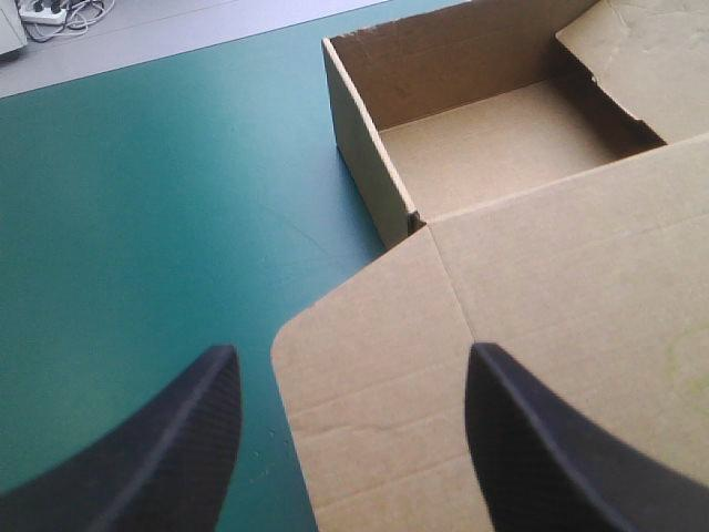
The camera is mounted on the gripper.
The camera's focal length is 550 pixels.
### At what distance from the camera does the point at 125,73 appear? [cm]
54.1 centimetres

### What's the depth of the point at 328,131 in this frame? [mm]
462 millimetres

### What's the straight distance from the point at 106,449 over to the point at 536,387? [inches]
2.7 inches

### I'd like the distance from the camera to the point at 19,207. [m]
0.443 metres

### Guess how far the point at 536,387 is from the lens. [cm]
9.5 centimetres

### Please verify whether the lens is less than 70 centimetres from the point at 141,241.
yes

